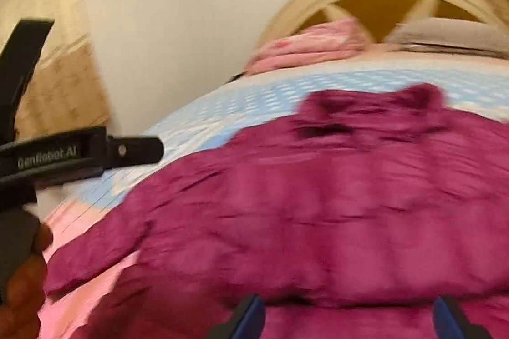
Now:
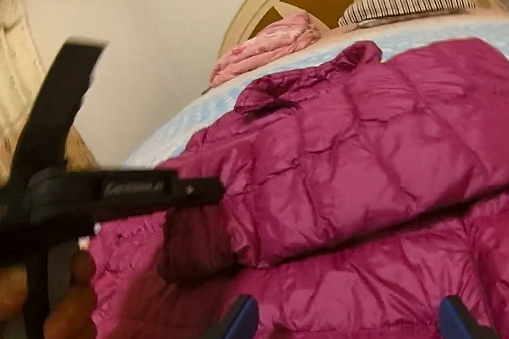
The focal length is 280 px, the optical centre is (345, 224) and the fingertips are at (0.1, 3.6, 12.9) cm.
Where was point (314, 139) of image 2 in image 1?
[390, 193]
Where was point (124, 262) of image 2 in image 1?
[159, 259]
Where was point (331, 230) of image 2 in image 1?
[402, 290]
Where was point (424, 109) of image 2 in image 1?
[496, 198]
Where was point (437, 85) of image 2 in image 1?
[508, 173]
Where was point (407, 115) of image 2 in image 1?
[480, 199]
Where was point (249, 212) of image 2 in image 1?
[315, 247]
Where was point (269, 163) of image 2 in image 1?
[341, 202]
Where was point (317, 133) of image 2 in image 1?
[392, 187]
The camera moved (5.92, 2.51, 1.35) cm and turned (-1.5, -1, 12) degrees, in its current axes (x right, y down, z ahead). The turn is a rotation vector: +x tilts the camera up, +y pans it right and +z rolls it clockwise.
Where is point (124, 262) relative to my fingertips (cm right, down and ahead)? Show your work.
Match in image 1: (159, 259)
Lens distortion: too large to triangulate
Depth ≈ 20.8 cm
Right of the camera ≈ -21.4 cm
Down from the camera ≈ 3.7 cm
Offset = (right, down, depth) − fingertips = (-21.4, 3.7, 20.8) − (0.1, 3.6, 12.9) = (-21.5, 0.1, 7.9) cm
Between the fingers? no
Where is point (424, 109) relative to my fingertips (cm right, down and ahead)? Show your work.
Match in image 1: (496, 198)
Lens distortion: too large to triangulate
Depth ≈ 16.4 cm
Right of the camera ≈ 5.1 cm
Down from the camera ≈ -7.4 cm
Offset = (right, down, depth) − fingertips = (5.1, -7.4, 16.4) − (0.1, 3.6, 12.9) = (5.0, -11.0, 3.5) cm
Between the fingers? no
